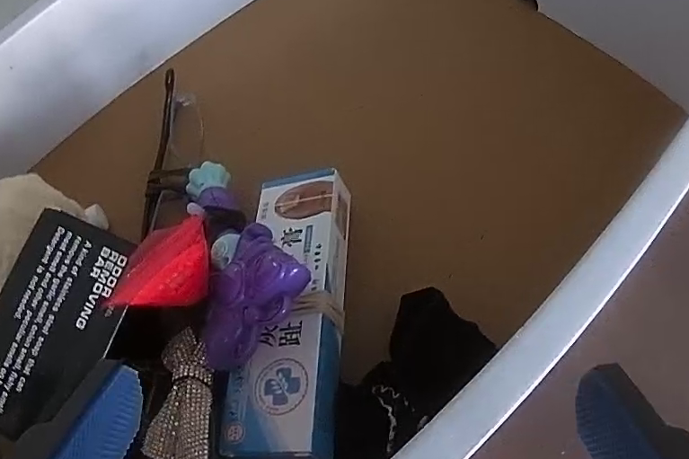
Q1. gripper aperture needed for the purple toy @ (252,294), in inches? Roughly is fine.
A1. 1 inch

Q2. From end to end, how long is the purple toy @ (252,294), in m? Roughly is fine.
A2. 0.05 meters

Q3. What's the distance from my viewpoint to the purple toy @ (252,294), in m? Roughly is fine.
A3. 0.20 meters

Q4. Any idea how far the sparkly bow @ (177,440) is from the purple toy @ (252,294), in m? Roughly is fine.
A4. 0.06 meters

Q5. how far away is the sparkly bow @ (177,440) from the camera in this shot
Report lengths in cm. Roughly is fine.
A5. 18 centimeters

